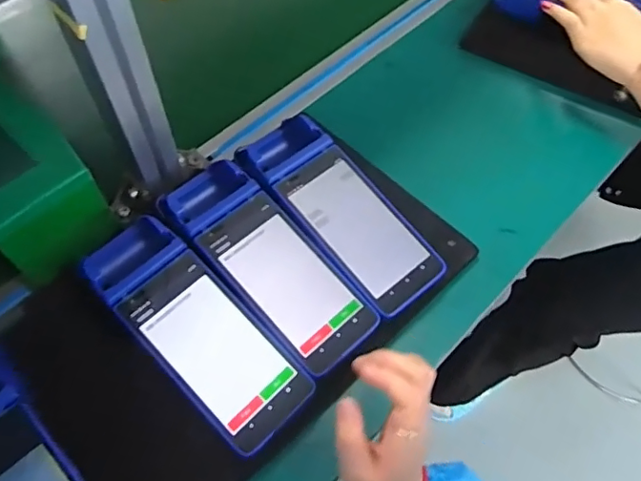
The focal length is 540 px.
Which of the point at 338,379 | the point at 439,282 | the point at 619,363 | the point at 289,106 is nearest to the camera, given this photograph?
the point at 338,379

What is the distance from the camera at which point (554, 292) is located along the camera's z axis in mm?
819

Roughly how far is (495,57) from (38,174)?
556 millimetres

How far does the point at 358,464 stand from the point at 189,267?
0.21m

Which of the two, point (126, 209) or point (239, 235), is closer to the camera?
point (239, 235)

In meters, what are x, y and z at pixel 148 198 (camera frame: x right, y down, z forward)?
(-0.167, -0.040, 0.528)

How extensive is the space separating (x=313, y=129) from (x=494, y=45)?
0.32 metres

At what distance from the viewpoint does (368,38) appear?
684 mm

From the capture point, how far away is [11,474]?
374mm

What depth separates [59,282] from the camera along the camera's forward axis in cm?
48.7

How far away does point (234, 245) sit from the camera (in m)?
0.47

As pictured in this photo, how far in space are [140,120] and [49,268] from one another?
16.8 centimetres

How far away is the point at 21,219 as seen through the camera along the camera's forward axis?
1.406ft

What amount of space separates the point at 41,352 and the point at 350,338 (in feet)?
0.90

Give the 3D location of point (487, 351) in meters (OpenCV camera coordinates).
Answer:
(0.268, 0.178, 0.869)

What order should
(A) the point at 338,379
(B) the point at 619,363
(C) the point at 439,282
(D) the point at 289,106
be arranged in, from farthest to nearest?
(B) the point at 619,363, (D) the point at 289,106, (C) the point at 439,282, (A) the point at 338,379

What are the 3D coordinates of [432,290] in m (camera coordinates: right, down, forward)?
(0.104, 0.046, 0.505)

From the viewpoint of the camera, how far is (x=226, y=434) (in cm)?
40.6

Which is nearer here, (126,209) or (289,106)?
(126,209)

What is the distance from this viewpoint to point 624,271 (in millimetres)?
782

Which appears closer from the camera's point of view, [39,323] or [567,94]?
[39,323]

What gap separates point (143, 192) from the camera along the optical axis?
523mm
